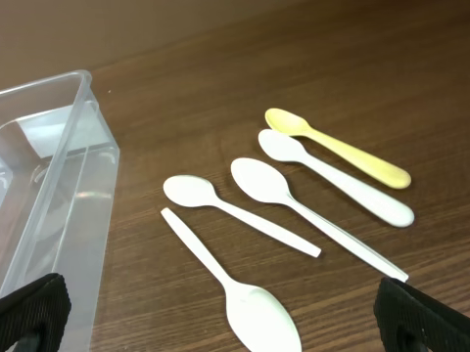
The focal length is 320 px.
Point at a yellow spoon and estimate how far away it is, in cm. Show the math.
Position in the image: (284, 121)
Edge pixels: (265, 112), (409, 183)
Size in the image = √((409 - 265)² + (183 - 112)²) = 161 px
Actual size ≈ 16.6 cm
Distance = focal length × actual size / size in the image = 320 × 16.6 / 161 = 33.0 cm
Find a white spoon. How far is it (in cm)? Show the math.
Position in the image: (281, 147)
Edge pixels: (258, 134), (412, 220)
Size in the image = √((412 - 258)² + (220 - 134)²) = 176 px
Actual size ≈ 16.4 cm
Distance = focal length × actual size / size in the image = 320 × 16.4 / 176 = 29.8 cm
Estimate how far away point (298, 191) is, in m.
0.284
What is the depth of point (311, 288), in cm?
22.2
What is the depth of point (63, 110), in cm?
34.6
